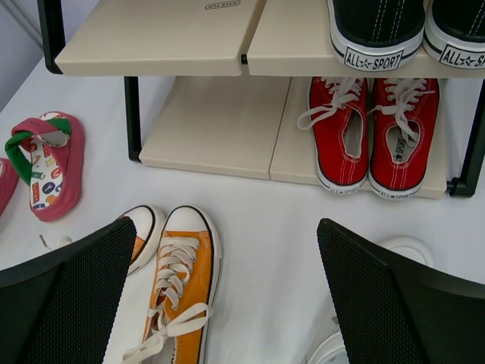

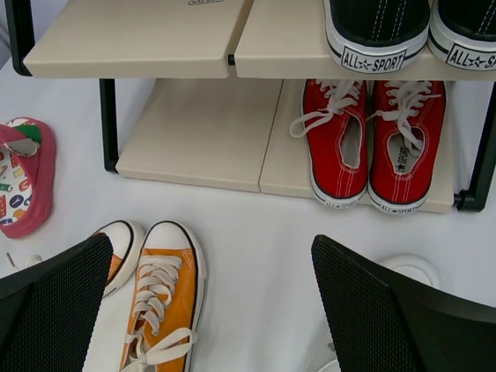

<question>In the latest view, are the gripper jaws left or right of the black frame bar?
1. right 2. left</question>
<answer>2.</answer>
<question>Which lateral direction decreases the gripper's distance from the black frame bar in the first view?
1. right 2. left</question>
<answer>1.</answer>
